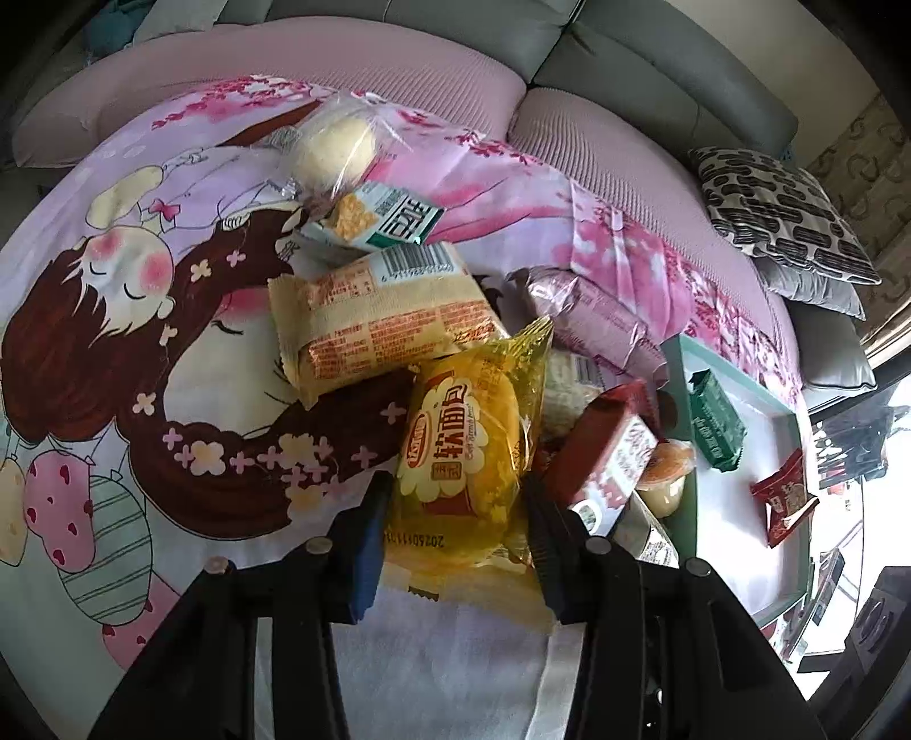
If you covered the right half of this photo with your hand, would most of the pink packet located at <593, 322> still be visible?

no

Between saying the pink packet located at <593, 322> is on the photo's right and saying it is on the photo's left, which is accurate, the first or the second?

the first

